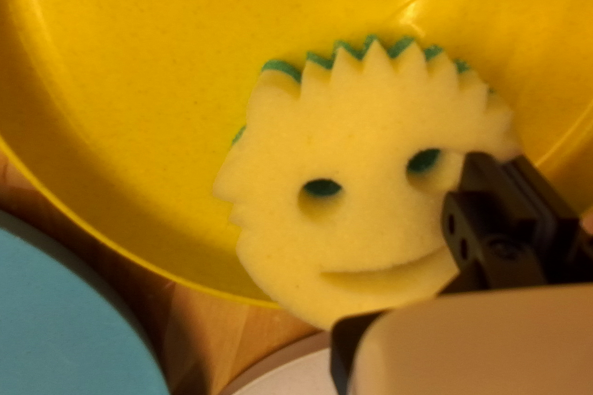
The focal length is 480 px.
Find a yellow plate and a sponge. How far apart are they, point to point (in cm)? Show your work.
Yellow plate: pixel (139, 90), depth ≈ 17.2 cm
Sponge: pixel (357, 145), depth ≈ 14.9 cm
Difference in the image plane ≈ 7.8 cm
Depth difference = 17.2 − 14.9 = 2.3 cm
Distance = √(difference in the image plane² + depth difference²) = √(7.8² + 2.3²) = 8.1 cm
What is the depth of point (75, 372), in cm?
23.2
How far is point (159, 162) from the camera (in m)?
0.18
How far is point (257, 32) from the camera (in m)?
0.17
